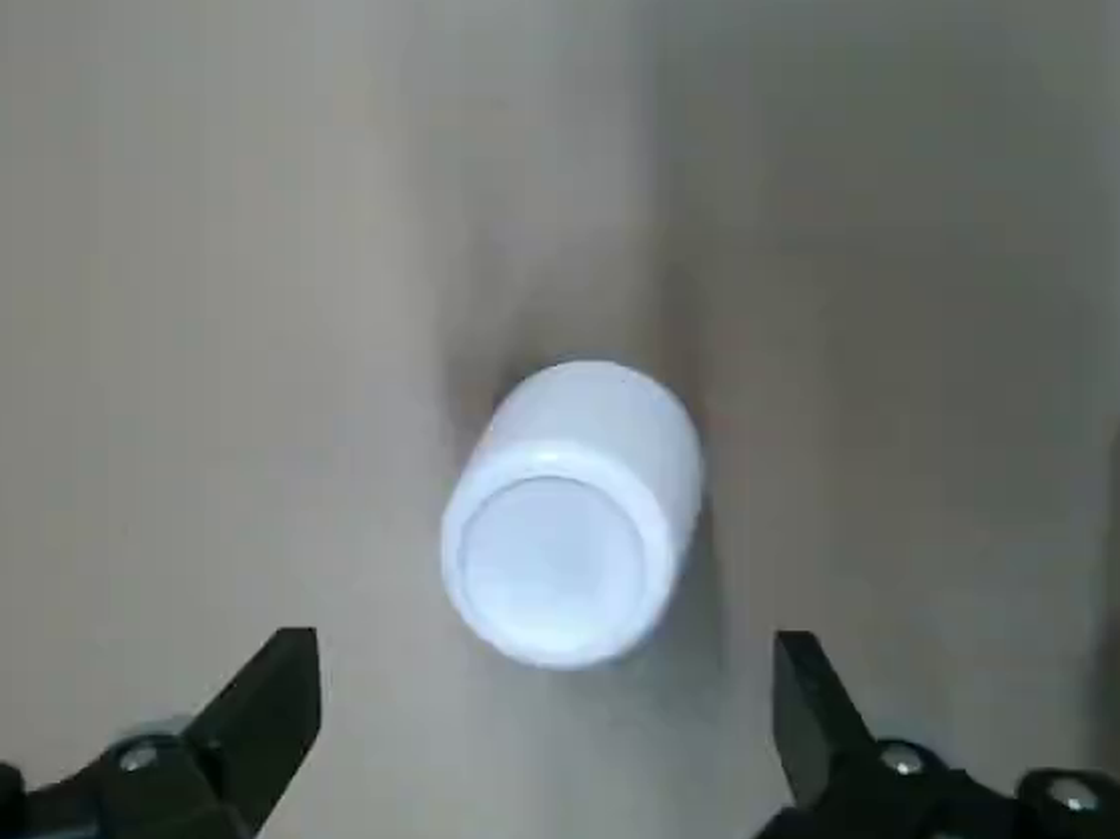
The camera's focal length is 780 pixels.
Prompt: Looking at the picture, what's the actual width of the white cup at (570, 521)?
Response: I'd estimate 0.057 m.

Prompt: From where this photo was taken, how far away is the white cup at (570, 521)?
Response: 0.180 m or so.

